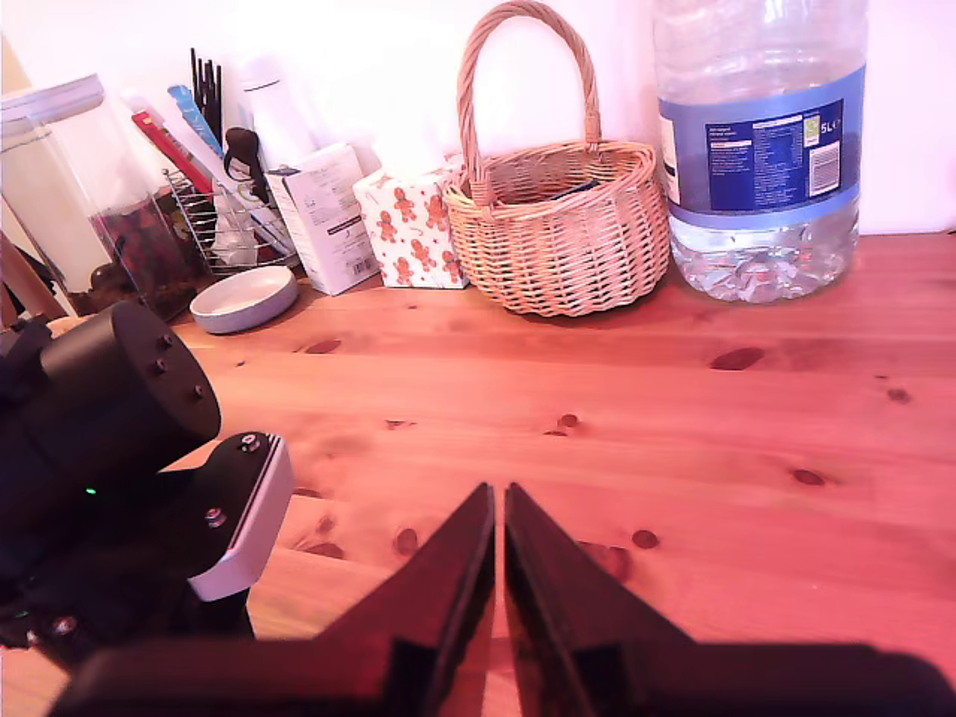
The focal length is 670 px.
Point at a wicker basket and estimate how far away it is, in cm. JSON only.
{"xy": [578, 253], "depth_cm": 58.2}
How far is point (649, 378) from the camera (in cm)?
53.2
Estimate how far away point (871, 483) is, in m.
0.395
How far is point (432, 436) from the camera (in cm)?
53.1
